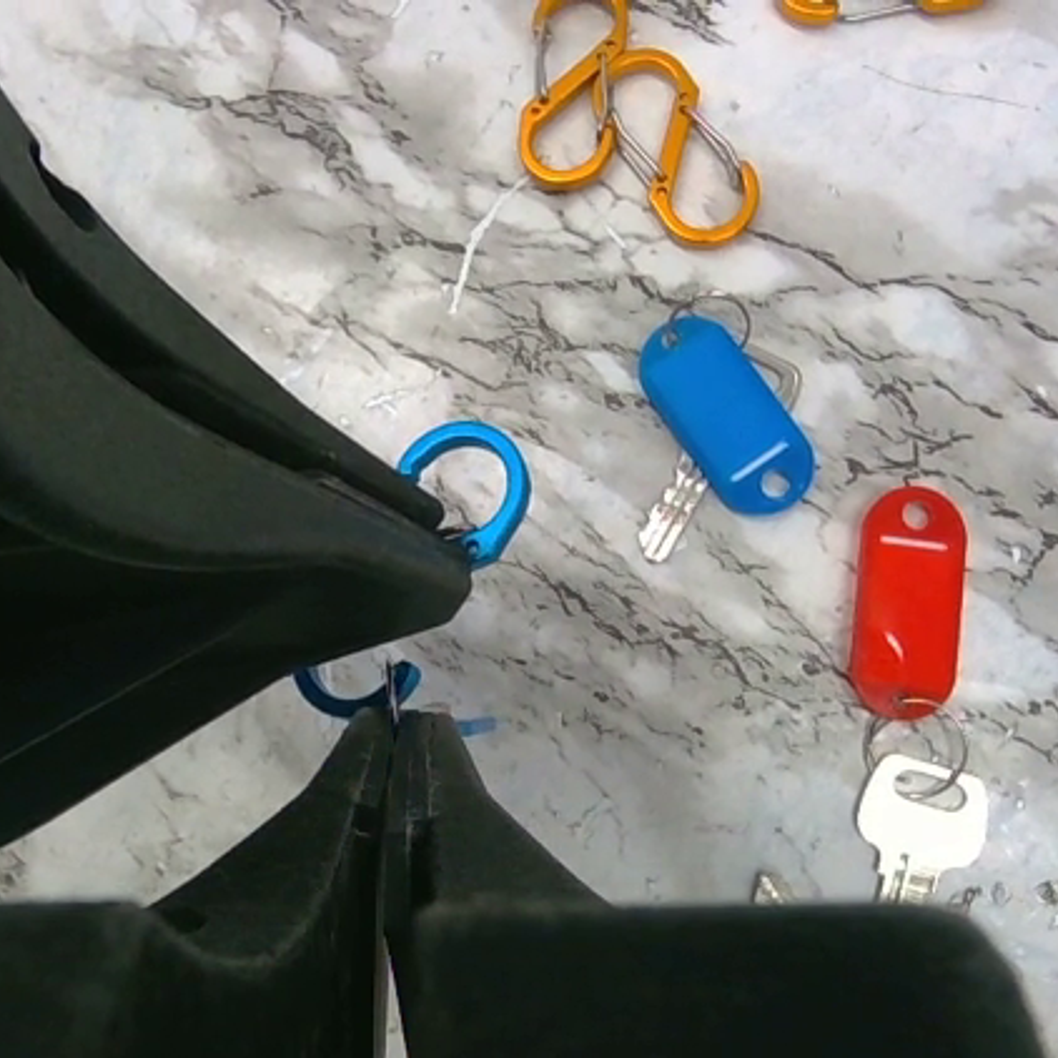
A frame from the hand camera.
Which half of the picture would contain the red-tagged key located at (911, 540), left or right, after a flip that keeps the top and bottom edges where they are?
Left

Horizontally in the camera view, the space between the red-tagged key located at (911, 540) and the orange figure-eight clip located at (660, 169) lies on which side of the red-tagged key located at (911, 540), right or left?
Left

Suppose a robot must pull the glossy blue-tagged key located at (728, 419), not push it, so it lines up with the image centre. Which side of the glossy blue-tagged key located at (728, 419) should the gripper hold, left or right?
Left

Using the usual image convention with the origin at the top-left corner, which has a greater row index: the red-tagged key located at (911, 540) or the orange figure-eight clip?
The red-tagged key

